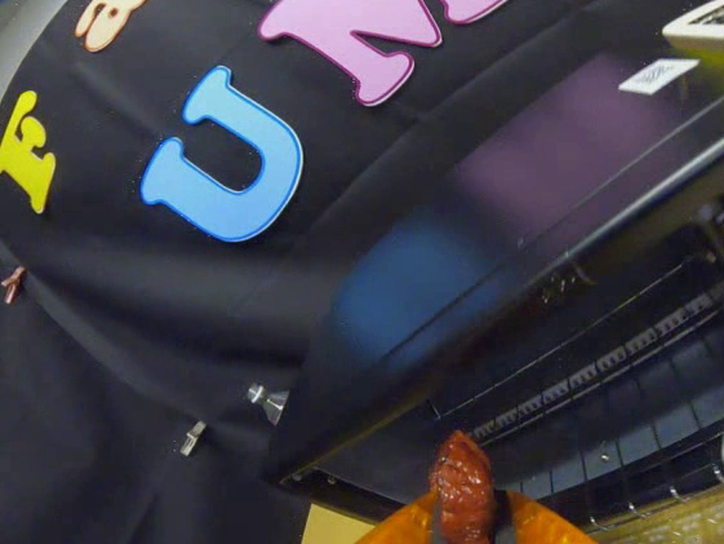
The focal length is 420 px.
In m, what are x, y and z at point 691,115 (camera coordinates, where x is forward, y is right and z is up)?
(0.101, 0.103, 0.067)

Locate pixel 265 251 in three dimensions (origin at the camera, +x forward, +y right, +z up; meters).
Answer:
(0.791, -0.185, 0.048)

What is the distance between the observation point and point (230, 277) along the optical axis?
826mm

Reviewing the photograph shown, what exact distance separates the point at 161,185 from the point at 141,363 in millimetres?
517

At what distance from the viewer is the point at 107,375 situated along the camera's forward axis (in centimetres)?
95.1

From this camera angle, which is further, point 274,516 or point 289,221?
point 274,516

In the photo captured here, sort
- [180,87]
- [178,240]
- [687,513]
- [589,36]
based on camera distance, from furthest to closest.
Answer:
[178,240] → [180,87] → [589,36] → [687,513]

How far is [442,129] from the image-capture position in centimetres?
63.4

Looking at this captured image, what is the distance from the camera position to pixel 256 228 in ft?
2.541

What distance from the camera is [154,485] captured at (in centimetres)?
86.6

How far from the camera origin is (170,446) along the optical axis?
933 mm

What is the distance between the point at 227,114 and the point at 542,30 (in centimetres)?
54.3

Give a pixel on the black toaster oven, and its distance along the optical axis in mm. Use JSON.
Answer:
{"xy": [611, 266], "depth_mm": 111}

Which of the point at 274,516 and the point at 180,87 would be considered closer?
the point at 180,87

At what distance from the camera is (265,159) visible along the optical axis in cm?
71.8

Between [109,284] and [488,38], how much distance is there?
0.962m

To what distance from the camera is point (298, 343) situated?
2.827ft

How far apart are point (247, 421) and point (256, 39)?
0.957 metres
